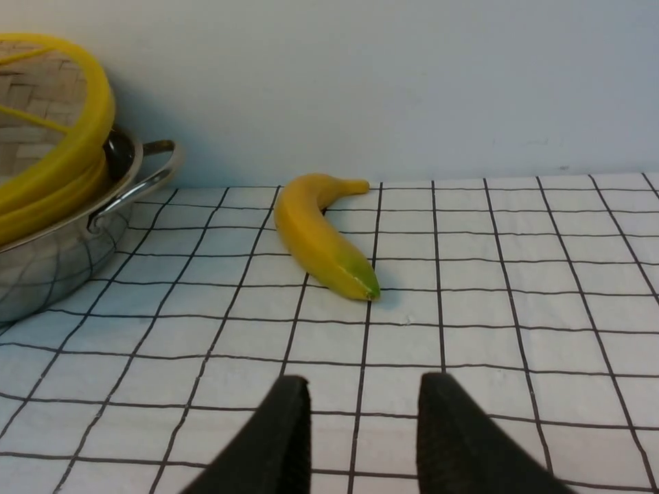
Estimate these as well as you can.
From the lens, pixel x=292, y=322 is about 418 millimetres away.
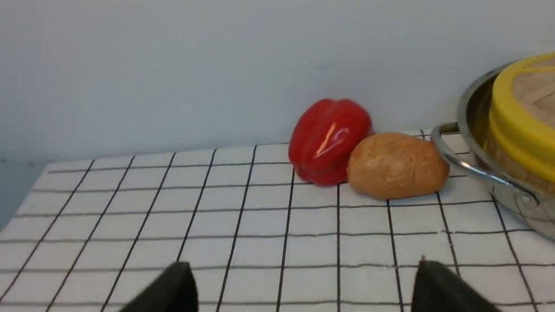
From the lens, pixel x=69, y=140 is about 634 millimetres away.
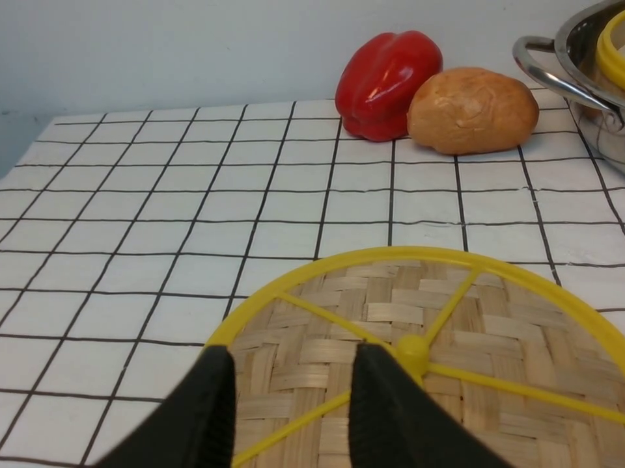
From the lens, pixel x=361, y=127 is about 494 millimetres away.
